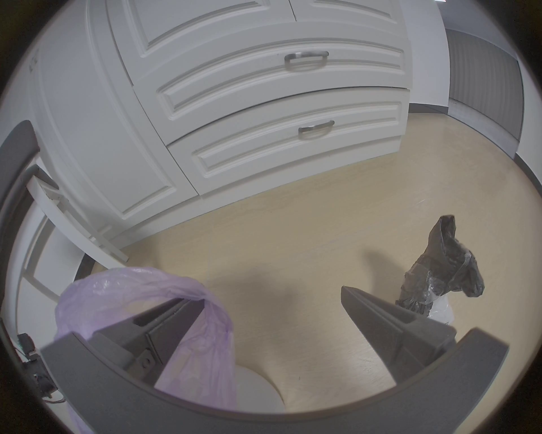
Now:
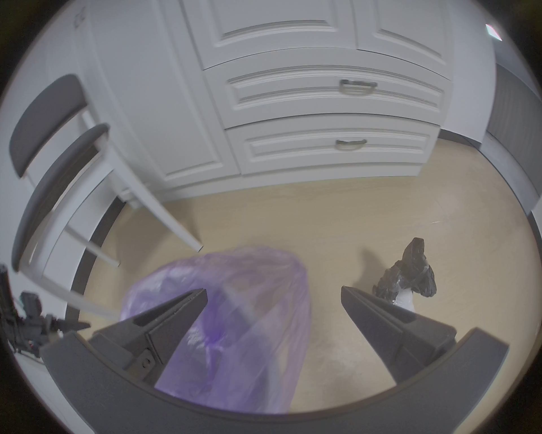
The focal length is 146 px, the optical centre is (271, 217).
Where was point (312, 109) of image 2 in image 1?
[260, 97]
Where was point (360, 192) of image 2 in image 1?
[342, 183]
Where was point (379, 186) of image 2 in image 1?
[362, 172]
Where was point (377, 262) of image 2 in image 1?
[387, 264]
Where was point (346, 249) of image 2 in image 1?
[344, 257]
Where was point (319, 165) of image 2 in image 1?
[286, 164]
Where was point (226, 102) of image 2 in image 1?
[162, 114]
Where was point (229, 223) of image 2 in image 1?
[194, 255]
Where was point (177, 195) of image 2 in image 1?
[141, 234]
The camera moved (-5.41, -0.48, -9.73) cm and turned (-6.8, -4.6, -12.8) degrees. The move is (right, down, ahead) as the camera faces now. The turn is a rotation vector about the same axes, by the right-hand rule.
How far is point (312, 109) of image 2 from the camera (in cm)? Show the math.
Match in image 1: (260, 97)
Lens distortion: too large to triangulate
Estimated depth: about 34.0 cm
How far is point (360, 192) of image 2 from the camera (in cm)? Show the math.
Match in image 1: (342, 183)
Lens distortion: too large to triangulate
Estimated depth: about 49.1 cm
